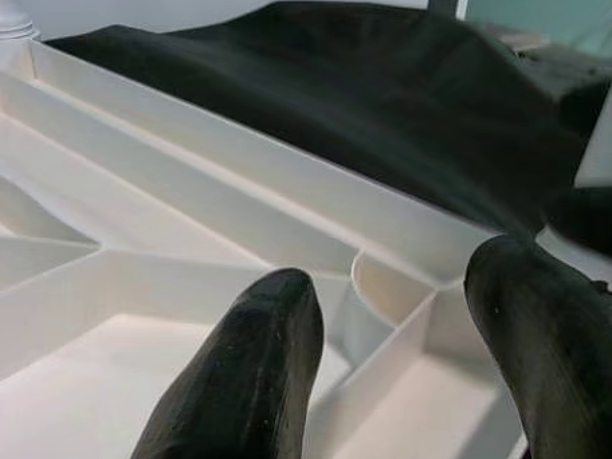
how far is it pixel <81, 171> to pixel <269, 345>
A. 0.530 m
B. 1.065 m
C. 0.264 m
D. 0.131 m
C.
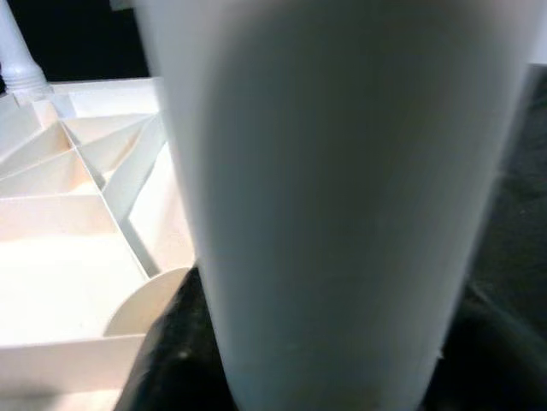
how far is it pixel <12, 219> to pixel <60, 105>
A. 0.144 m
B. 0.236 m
B.
